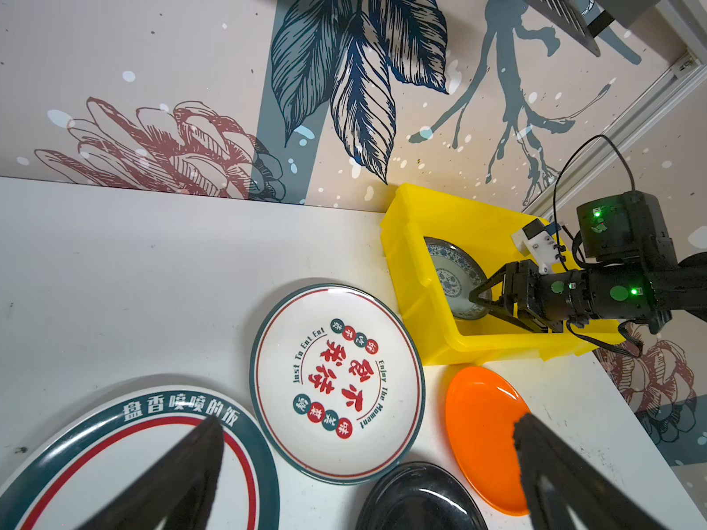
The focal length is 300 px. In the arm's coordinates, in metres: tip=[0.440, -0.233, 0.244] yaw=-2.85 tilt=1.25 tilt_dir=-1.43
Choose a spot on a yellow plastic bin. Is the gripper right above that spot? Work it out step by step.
Yellow plastic bin: at (408, 220)
Spot straight below the gripper: (251, 509)
Offset right in the image: about 0.119 m
Offset up in the image: about 0.287 m
Image right, in the arm's axes = (cos(yaw), sin(yaw)) = (cos(-2.85), sin(-2.85)) = (-0.958, -0.287)
Image up, in the arm's axes = (-sin(yaw), cos(yaw)) = (0.287, -0.958)
Move = offset right * image right + offset up * image up = 0.119 * (-0.958, -0.287) + 0.287 * (0.287, -0.958) = (-0.032, -0.309) m
New position = tip + move = (0.440, -0.233) + (-0.032, -0.309) = (0.408, -0.542) m
Distance to move = sqrt((-0.032)^2 + (-0.309)^2) = 0.311 m
Lined up (within 0.02 m)? 0.311 >= 0.02, so no
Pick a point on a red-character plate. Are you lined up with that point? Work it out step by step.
Red-character plate: at (336, 381)
Spot straight below the gripper: (251, 509)
Offset right in the image: about 0.064 m
Offset up in the image: about 0.108 m
Image right, in the arm's axes = (cos(yaw), sin(yaw)) = (cos(-2.85), sin(-2.85)) = (-0.958, -0.287)
Image up, in the arm's axes = (-sin(yaw), cos(yaw)) = (0.287, -0.958)
Move = offset right * image right + offset up * image up = 0.064 * (-0.958, -0.287) + 0.108 * (0.287, -0.958) = (-0.030, -0.122) m
New position = tip + move = (0.440, -0.233) + (-0.030, -0.122) = (0.410, -0.355) m
Distance to move = sqrt((-0.030)^2 + (-0.122)^2) = 0.126 m
Lined up (within 0.02 m)? 0.126 >= 0.02, so no
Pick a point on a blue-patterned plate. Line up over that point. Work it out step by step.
Blue-patterned plate: at (448, 275)
Spot straight below the gripper: (251, 509)
Offset right in the image: about 0.242 m
Offset up in the image: about 0.296 m
Image right, in the arm's axes = (cos(yaw), sin(yaw)) = (cos(-2.85), sin(-2.85)) = (-0.958, -0.287)
Image up, in the arm's axes = (-sin(yaw), cos(yaw)) = (0.287, -0.958)
Move = offset right * image right + offset up * image up = 0.242 * (-0.958, -0.287) + 0.296 * (0.287, -0.958) = (-0.147, -0.353) m
New position = tip + move = (0.440, -0.233) + (-0.147, -0.353) = (0.293, -0.586) m
Distance to move = sqrt((-0.147)^2 + (-0.353)^2) = 0.382 m
Lined up to begin with (within 0.02 m)? 0.382 >= 0.02, so no
